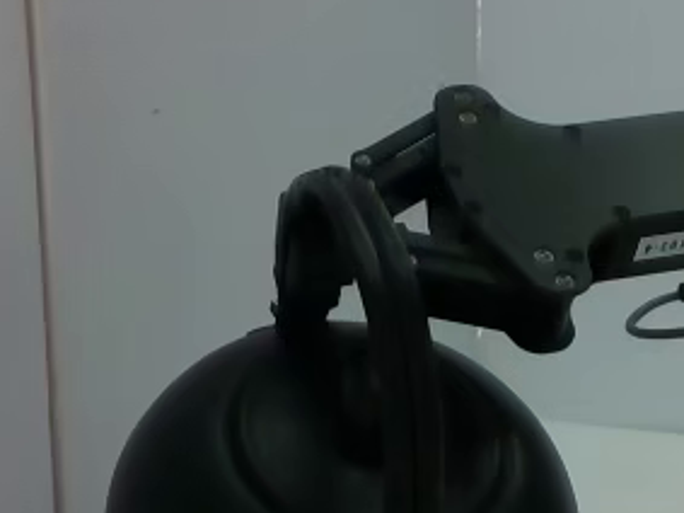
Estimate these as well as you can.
Query: Find which of the surface at (619, 427) and the surface at (516, 506) lies farther from the camera.
Options: the surface at (619, 427) | the surface at (516, 506)
Result: the surface at (619, 427)
Query: Is the separation between the black arched handle located at (402, 337) and the camera under 10 centimetres?
Options: No | Yes
Result: No
Query: What's the depth of the surface at (472, 102) in this frame?
Options: 79.8 centimetres | 39.4 centimetres
Result: 39.4 centimetres
Query: closest to cam between the surface at (627, 366) and the surface at (501, 274)?
Options: the surface at (627, 366) | the surface at (501, 274)
Result: the surface at (501, 274)
Query: Estimate how far from the lens the surface at (274, 10) is.
Options: 49.0 centimetres | 31.2 centimetres | 76.7 centimetres | 19.9 centimetres
Result: 76.7 centimetres
Query: Looking at this photo, what's the depth of the surface at (78, 228)?
Options: 99.3 centimetres | 65.6 centimetres | 43.4 centimetres | 28.7 centimetres
Result: 65.6 centimetres
Query: How far is the black arched handle located at (402, 337) to the surface at (472, 102)?
Options: 9.9 centimetres | 28.3 centimetres | 16.7 centimetres
Result: 9.9 centimetres
